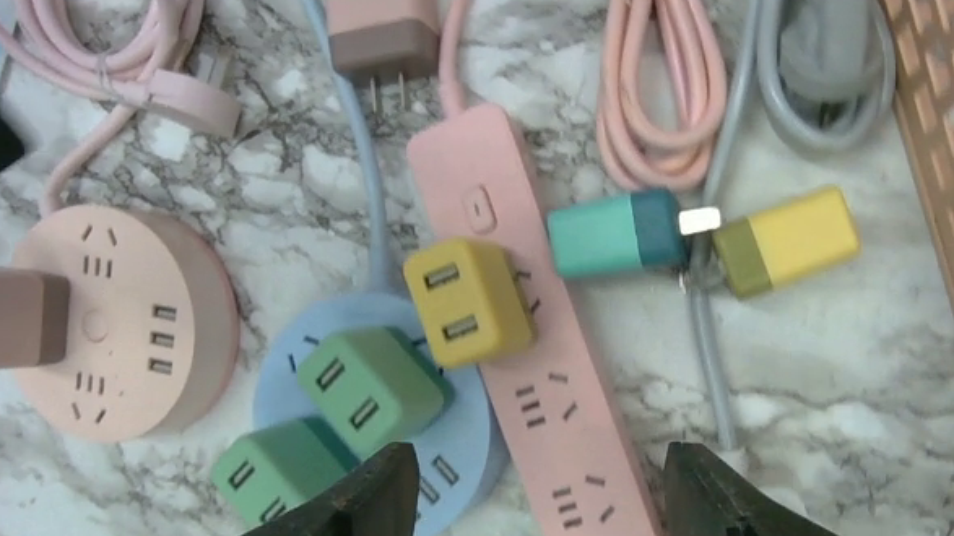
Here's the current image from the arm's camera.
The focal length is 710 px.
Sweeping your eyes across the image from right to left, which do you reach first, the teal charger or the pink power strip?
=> the teal charger
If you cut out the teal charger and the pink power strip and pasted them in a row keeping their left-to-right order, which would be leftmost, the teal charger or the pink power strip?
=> the pink power strip
